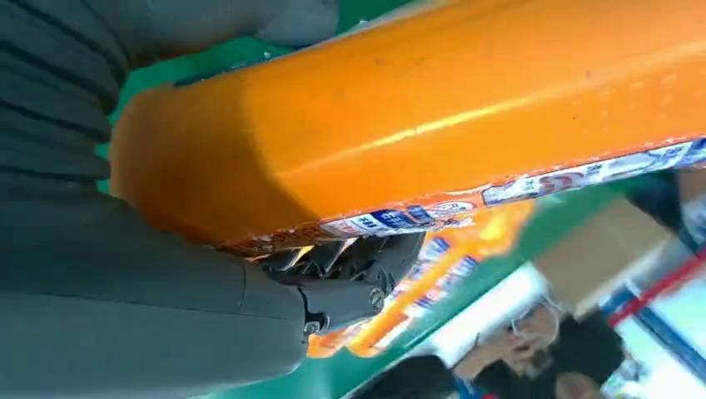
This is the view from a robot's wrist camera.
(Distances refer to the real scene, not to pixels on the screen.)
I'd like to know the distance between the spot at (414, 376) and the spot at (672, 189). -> The actual distance between the spot at (414, 376) and the spot at (672, 189) is close to 693 millimetres.
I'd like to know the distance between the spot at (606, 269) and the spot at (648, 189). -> The actual distance between the spot at (606, 269) and the spot at (648, 189) is close to 200 millimetres.
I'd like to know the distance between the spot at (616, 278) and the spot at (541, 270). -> The actual distance between the spot at (616, 278) and the spot at (541, 270) is close to 129 millimetres.
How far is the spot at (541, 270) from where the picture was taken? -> From the lens, the spot at (541, 270) is about 751 millimetres away.
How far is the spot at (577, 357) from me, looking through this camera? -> Along the camera's viewing axis, the spot at (577, 357) is 1290 millimetres out.
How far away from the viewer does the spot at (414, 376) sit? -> The spot at (414, 376) sits 895 millimetres from the camera.
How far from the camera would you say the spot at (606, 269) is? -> The image puts the spot at (606, 269) at a depth of 693 millimetres.
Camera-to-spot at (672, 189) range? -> Measured from the camera, the spot at (672, 189) is 709 millimetres away.
